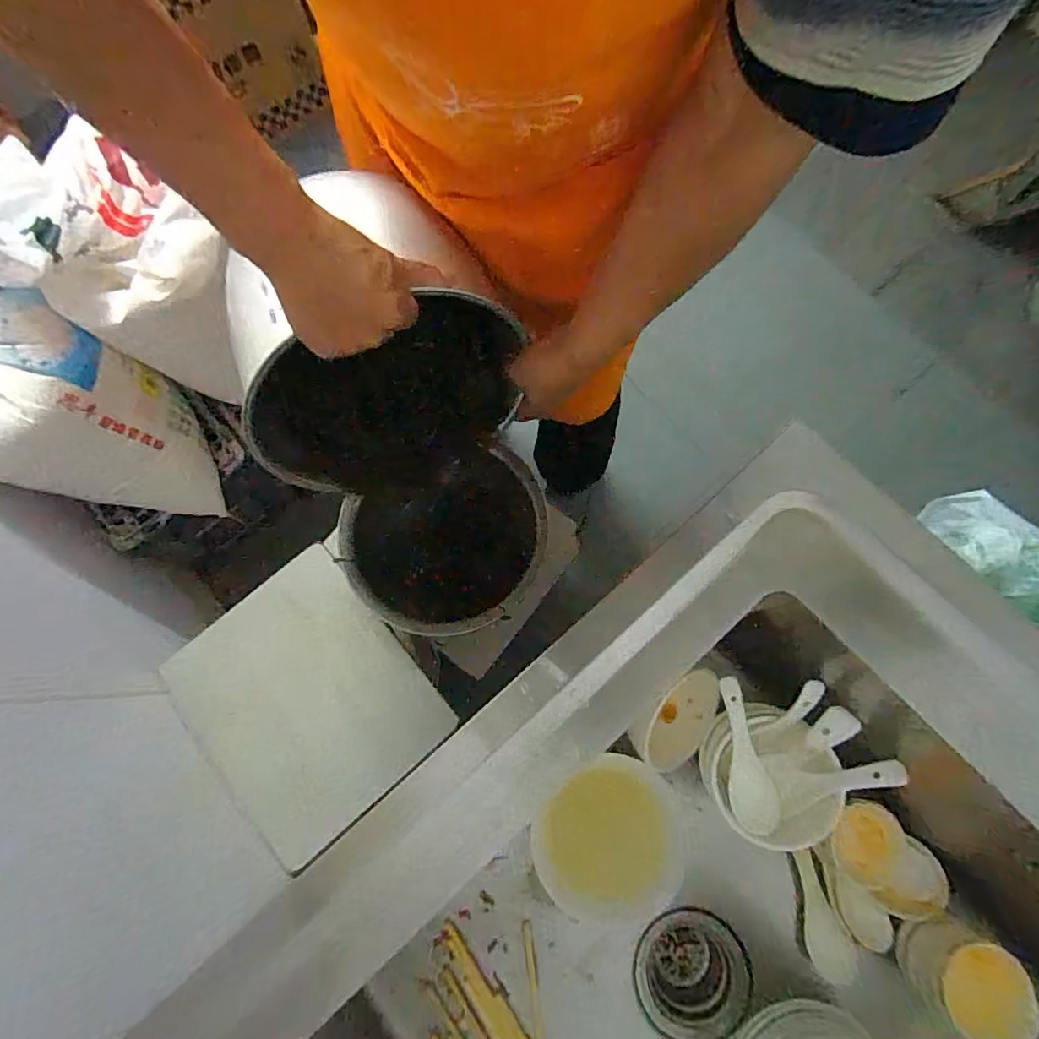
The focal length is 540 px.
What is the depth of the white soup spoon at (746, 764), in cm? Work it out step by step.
Opposite edges: (736, 679), (756, 838)
Actual size parallel to the image plane ≈ 14.5 cm
Size in the image = √((756 − 736)² + (838 − 679)²) = 160 px
Distance from the camera = focal length × actual size ÷ size in the image = 540 × 14.5 ÷ 160 = 48.9 cm
